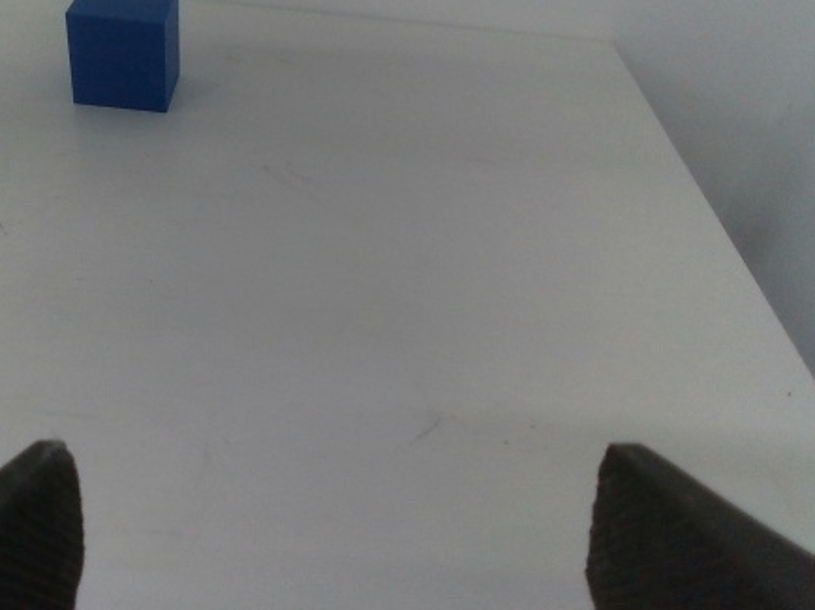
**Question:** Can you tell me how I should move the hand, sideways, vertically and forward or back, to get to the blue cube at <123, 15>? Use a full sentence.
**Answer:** The end effector reaches the blue cube at <123, 15> with its fingertips after moving 3.8 inches left, 1.8 inches up and 14.1 inches forward.

